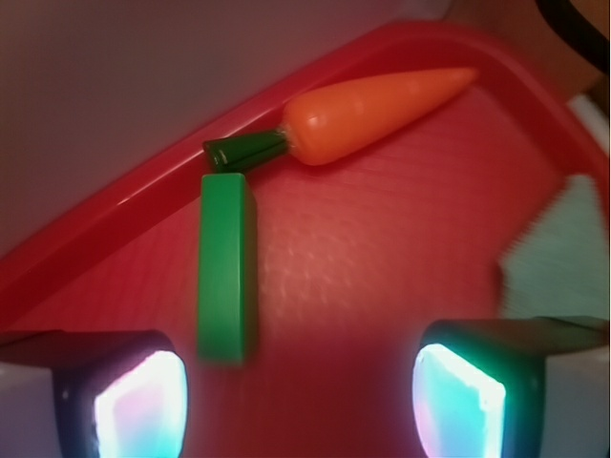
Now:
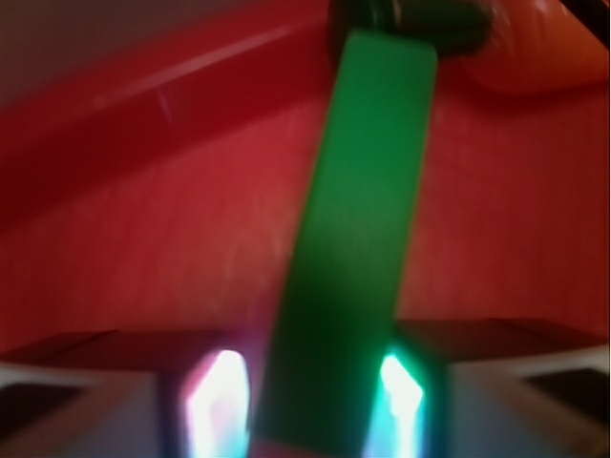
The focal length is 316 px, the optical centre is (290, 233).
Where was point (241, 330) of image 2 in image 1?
[192, 333]
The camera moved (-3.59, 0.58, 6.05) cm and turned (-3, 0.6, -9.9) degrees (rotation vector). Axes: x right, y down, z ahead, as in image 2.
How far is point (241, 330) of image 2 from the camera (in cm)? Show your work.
In image 1: (192, 333)
Lens distortion: small
Without the rotation = (192, 333) rotated by (3, -0.6, 9.9) degrees = (176, 297)
Parallax in x = 176 - 241 = -65 px
Pixels from centre = 176 - 290 = -114 px
Depth = (focal length * move right - pixels from centre * move ahead) / parallax = (316 * (-3.59) - (-114) * 6.05) / (-65) = (-1134.44 - (-689.7)) / (-65) = -444.74 / (-65) = 6.8 cm
